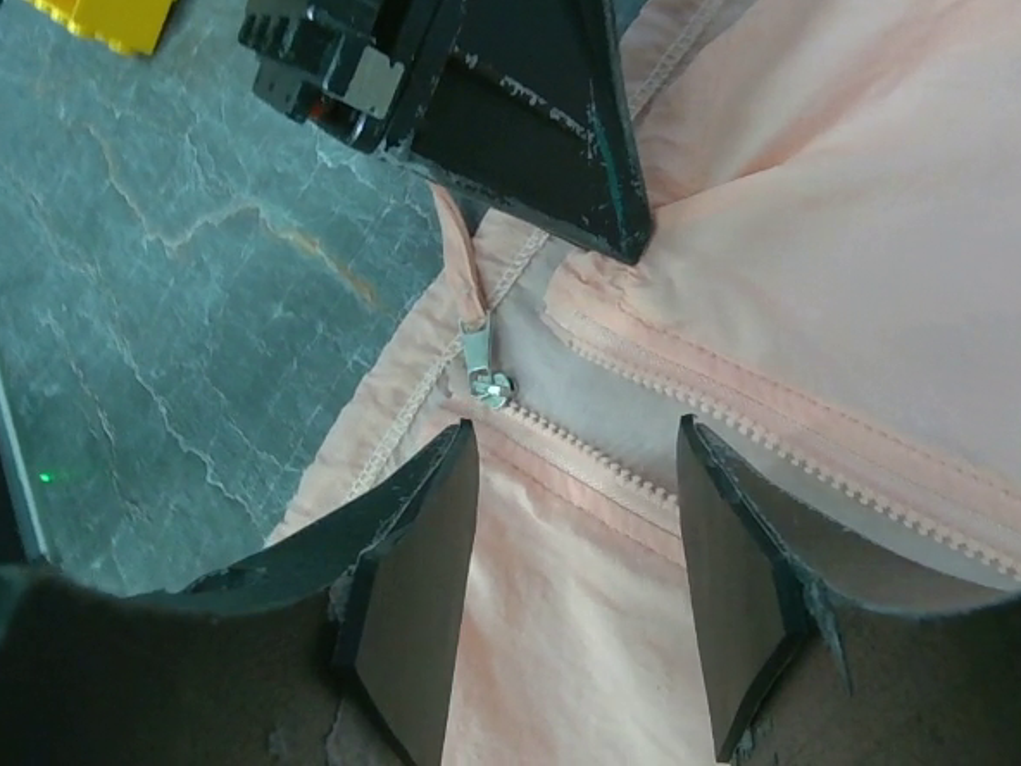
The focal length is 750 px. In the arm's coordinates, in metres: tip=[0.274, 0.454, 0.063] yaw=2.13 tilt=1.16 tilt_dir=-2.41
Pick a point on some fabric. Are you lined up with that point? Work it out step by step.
Fabric: pixel (971, 287)
Where the gripper would land if lowered straight down: (648, 460)
Gap right in the image ≈ 0.080 m
Gap up in the image ≈ 0.035 m
Image right, in the arm's axes = (cos(yaw), sin(yaw)) = (cos(2.13), sin(2.13)) = (-0.531, 0.848)
Image up, in the arm's axes = (-sin(yaw), cos(yaw)) = (-0.848, -0.531)
Move = gap right * image right + gap up * image up = 0.080 * (-0.531, 0.848) + 0.035 * (-0.848, -0.531) = (-0.072, 0.049) m
Target = tip + move = (0.274, 0.454) + (-0.072, 0.049) = (0.202, 0.503) m
Length of the move = sqrt((-0.072)^2 + 0.049^2) = 0.087 m
Lined up (within 0.02 m)? 0.087 >= 0.02, so no
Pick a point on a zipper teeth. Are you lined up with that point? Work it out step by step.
Zipper teeth: pixel (656, 385)
Where the gripper would land if lowered straight down: (648, 460)
Gap right in the image ≈ 0.004 m
Gap up in the image ≈ 0.019 m
Image right, in the arm's axes = (cos(yaw), sin(yaw)) = (cos(2.13), sin(2.13)) = (-0.531, 0.848)
Image up, in the arm's axes = (-sin(yaw), cos(yaw)) = (-0.848, -0.531)
Move = gap right * image right + gap up * image up = 0.004 * (-0.531, 0.848) + 0.019 * (-0.848, -0.531) = (-0.018, -0.007) m
Target = tip + move = (0.274, 0.454) + (-0.018, -0.007) = (0.256, 0.447) m
Length of the move = sqrt((-0.018)^2 + (-0.007)^2) = 0.019 m
Lined up (within 0.02 m)? 0.019 < 0.02, so yes
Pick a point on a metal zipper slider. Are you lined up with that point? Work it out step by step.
Metal zipper slider: pixel (488, 385)
Where the gripper would land if lowered straight down: (648, 460)
Gap right in the image ≈ -0.046 m
Gap up in the image ≈ 0.022 m
Image right, in the arm's axes = (cos(yaw), sin(yaw)) = (cos(2.13), sin(2.13)) = (-0.531, 0.848)
Image up, in the arm's axes = (-sin(yaw), cos(yaw)) = (-0.848, -0.531)
Move = gap right * image right + gap up * image up = -0.046 * (-0.531, 0.848) + 0.022 * (-0.848, -0.531) = (0.006, -0.051) m
Target = tip + move = (0.274, 0.454) + (0.006, -0.051) = (0.280, 0.403) m
Length of the move = sqrt(0.006^2 + (-0.051)^2) = 0.051 m
Lined up (within 0.02 m)? 0.051 >= 0.02, so no
